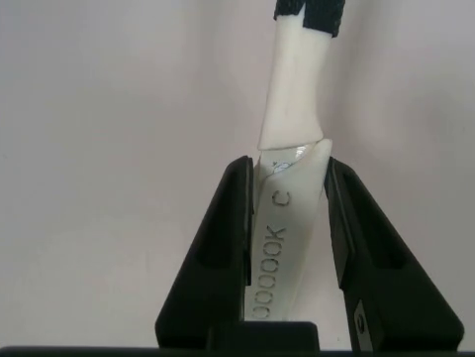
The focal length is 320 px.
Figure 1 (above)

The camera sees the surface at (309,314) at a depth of 19.5 centimeters.
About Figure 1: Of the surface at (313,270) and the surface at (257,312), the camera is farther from the surface at (313,270).
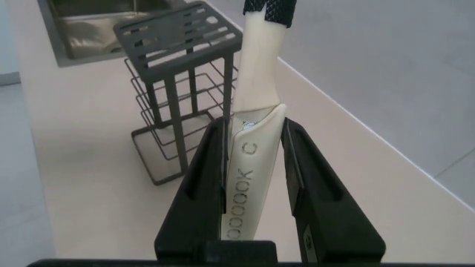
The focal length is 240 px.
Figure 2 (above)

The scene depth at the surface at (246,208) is 12.3 centimeters.
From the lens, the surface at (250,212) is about 12.4 centimeters away.
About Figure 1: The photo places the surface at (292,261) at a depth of 12.0 centimeters.
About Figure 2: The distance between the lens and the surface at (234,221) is 12.6 centimeters.
